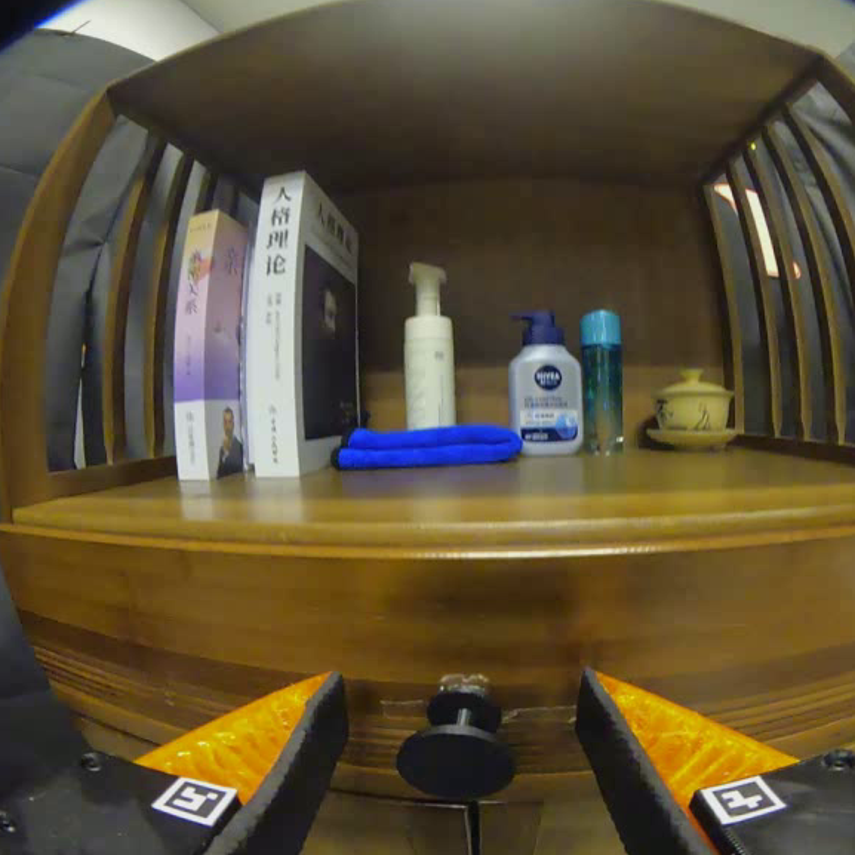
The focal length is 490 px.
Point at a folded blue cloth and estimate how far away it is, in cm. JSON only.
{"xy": [428, 446], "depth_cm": 34.4}
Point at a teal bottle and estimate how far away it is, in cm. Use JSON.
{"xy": [602, 378], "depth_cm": 39.7}
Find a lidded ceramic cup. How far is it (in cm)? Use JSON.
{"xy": [694, 408], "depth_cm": 38.9}
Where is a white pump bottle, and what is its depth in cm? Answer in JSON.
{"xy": [428, 351], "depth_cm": 39.0}
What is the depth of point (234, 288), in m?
0.316
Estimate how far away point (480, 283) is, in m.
0.475
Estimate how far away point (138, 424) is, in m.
0.315
